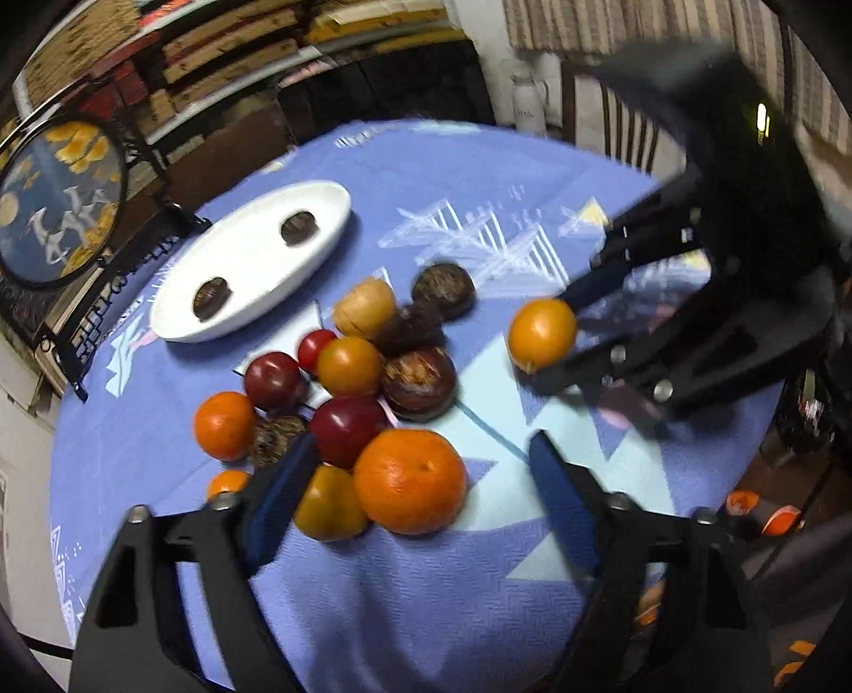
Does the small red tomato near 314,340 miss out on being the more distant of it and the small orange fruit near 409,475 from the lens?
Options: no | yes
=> no
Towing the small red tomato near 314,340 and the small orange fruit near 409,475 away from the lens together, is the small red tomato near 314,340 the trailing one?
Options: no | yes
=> no
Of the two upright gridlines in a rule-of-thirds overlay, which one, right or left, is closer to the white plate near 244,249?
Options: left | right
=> left
